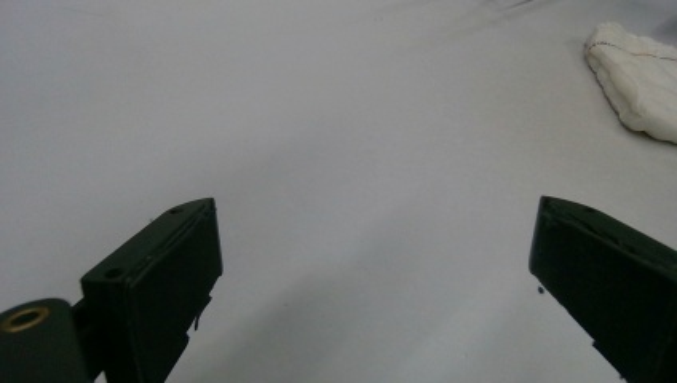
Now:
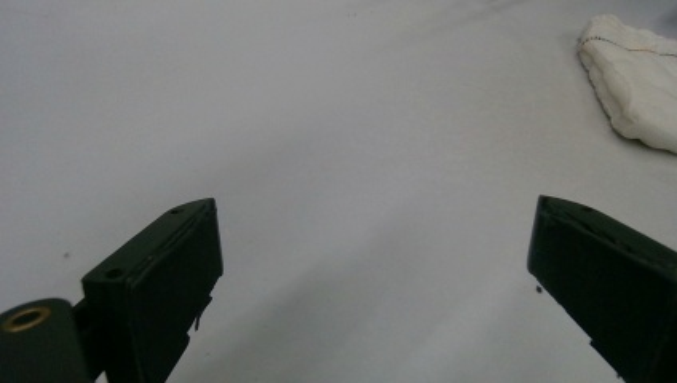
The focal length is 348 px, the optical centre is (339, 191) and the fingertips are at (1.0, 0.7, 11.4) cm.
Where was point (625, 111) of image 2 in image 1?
[633, 106]
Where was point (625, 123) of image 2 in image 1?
[632, 117]
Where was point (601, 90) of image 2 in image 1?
[608, 89]
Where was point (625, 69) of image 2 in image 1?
[630, 70]
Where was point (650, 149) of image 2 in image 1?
[656, 140]
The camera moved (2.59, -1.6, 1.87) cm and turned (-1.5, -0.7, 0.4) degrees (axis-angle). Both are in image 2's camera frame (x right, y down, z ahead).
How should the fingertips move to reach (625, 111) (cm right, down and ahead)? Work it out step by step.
In image 1: (633, 106)
Lens distortion: small
Corrected for the turn = (633, 106) rotated by (1.5, 0.7, -0.4) degrees = (642, 93)
Disparity in y = 93 - 111 = -18 px
Pixels from centre = 93 - 191 = -98 px
Depth = (focal length * move down - pixels from centre * move ahead) / disparity = (348 * (-1.6) - (-98) * 1.87) / (-18) = (-556.8 - (-183.26)) / (-18) = -373.54 / (-18) = 20.8 cm
Right of the camera ~ 17.4 cm
Down from the camera ~ -4.9 cm
Offset = (right, down, depth) - fingertips = (17.4, -4.9, 20.8) - (1.0, 0.7, 11.4) = (16.4, -5.6, 9.4) cm
Between the fingers? no
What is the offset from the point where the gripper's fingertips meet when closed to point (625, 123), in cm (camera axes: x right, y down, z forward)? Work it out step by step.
In image 1: (632, 117)
Lens distortion: small
Corrected for the turn = (632, 117) rotated by (1.5, 0.7, -0.4) degrees = (641, 104)
Disparity in y = 104 - 123 = -19 px
Pixels from centre = 104 - 191 = -87 px
Depth = (focal length * move down - pixels from centre * move ahead) / disparity = (348 * (-1.6) - (-87) * 1.87) / (-19) = (-556.8 - (-162.69)) / (-19) = -394.11 / (-19) = 20.7 cm
Right of the camera ~ 17.2 cm
Down from the camera ~ -4.1 cm
Offset = (right, down, depth) - fingertips = (17.2, -4.1, 20.7) - (1.0, 0.7, 11.4) = (16.2, -4.8, 9.3) cm
Between the fingers? no
